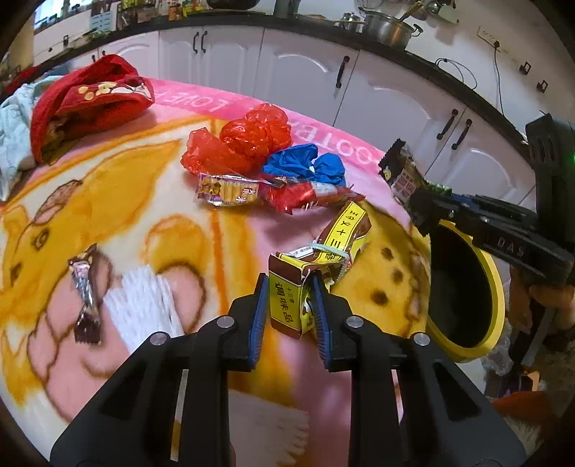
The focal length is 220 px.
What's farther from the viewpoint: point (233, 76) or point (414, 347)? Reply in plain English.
I'd go with point (233, 76).
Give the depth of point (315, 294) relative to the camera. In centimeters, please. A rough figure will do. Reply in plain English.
Maybe 10 cm.
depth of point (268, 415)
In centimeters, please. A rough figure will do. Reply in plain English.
That's 10 cm.
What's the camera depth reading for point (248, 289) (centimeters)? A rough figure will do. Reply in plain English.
It's roughly 15 cm from the lens.
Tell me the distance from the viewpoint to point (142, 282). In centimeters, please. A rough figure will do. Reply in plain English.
It's about 10 cm away.
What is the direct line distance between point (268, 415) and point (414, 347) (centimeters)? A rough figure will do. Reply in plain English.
It's about 10 cm.
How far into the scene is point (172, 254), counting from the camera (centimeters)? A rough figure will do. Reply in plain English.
Maybe 15 cm.
